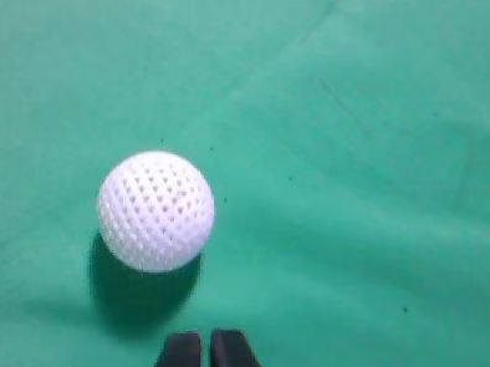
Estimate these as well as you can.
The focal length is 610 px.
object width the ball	3.8 cm
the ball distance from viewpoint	19.0 cm
